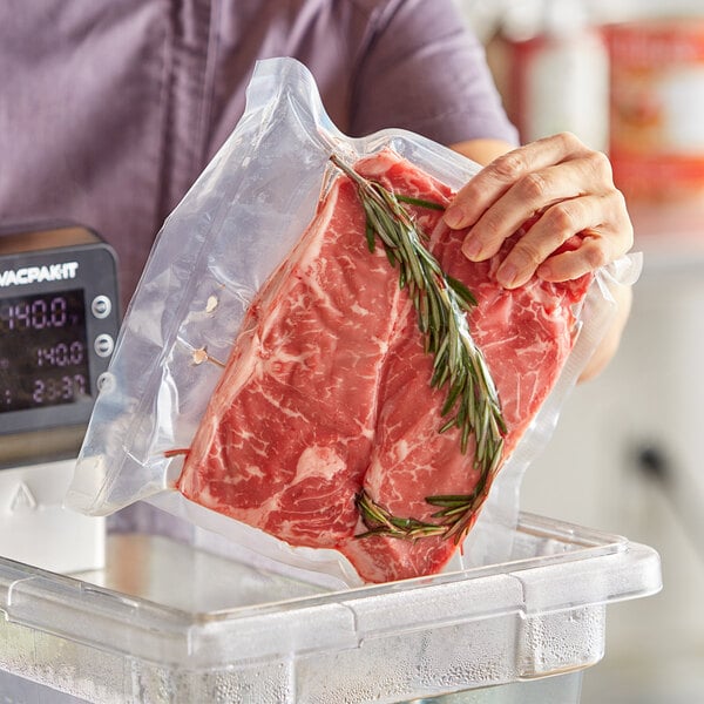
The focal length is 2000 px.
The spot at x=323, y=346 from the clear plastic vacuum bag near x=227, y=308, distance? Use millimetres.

58 mm

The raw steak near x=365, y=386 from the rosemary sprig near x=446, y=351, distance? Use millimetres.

45 mm

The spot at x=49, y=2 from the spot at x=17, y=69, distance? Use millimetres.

51 mm

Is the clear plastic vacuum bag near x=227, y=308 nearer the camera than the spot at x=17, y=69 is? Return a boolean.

true

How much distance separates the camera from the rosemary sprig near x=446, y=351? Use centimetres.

100.2 cm

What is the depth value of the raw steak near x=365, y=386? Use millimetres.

1008 mm

